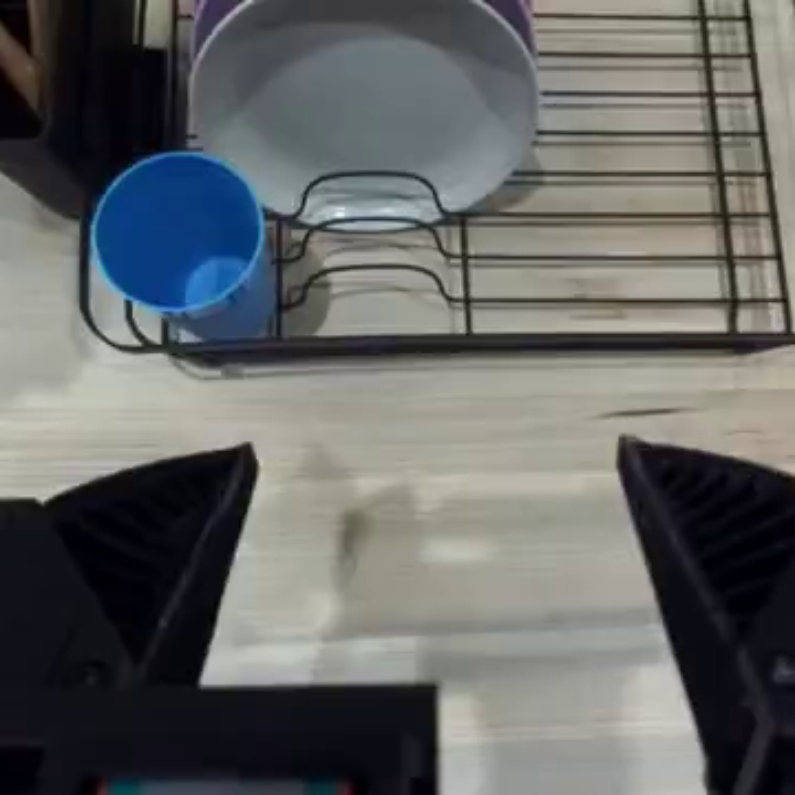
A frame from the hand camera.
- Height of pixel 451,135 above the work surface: 2.4 inches
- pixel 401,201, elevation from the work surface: 0.8 inches
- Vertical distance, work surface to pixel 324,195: 1.0 inches
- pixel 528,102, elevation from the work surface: 3.7 inches
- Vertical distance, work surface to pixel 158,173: 4.5 inches
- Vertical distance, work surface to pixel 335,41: 4.6 inches
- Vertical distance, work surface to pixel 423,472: 0.0 inches
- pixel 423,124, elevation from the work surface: 2.7 inches
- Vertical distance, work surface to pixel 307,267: 0.0 inches
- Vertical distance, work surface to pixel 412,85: 3.6 inches
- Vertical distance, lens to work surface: 18.2 inches
